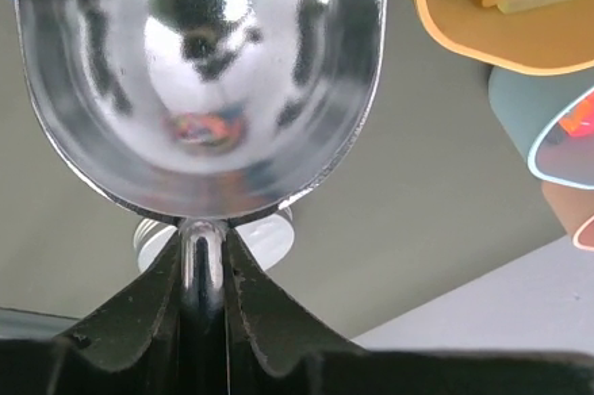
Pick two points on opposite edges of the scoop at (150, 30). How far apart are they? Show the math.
Real span ≈ 6.7 cm
Endpoints: (19, 30), (383, 30)
Span in the image = 383 − 19 = 364 px
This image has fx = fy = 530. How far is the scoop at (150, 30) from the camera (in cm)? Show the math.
Depth = focal length × real span / span in the image = 530 × 6.7 / 364 = 9.8 cm
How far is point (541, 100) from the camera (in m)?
0.192
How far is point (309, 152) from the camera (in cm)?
10.5
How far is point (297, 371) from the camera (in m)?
0.033
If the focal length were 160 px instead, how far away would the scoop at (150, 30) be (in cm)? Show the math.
Depth = focal length × real span / span in the image = 160 × 6.7 / 364 = 2.9 cm
